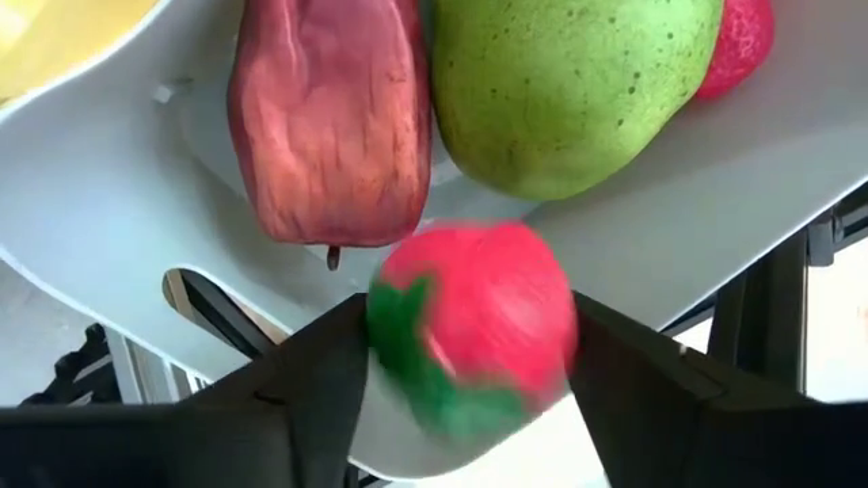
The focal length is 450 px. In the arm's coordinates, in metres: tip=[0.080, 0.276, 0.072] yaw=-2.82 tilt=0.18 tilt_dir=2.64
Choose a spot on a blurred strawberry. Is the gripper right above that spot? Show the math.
Blurred strawberry: at (474, 344)
Where the gripper would land: (474, 317)
Gap right in the picture ≈ -0.006 m
Gap up in the picture ≈ 0.011 m, after correcting for the viewing angle (in raw pixels, the point is below the landing spot)
Picture right, in the arm's axes = (cos(yaw), sin(yaw)) = (cos(-2.82), sin(-2.82)) = (-0.949, -0.316)
Picture up, in the arm's axes = (-sin(yaw), cos(yaw)) = (0.316, -0.949)
Move = gap right × picture right + gap up × picture up = -0.006 × (-0.949, -0.316) + 0.011 × (0.316, -0.949) = (0.009, -0.009) m
New position = tip + move = (0.080, 0.276) + (0.009, -0.009) = (0.089, 0.267) m
Distance to move = √(0.009² + (-0.009)²) = 0.013 m
Lined up (within 0.02 m)? 0.013 < 0.02, so yes
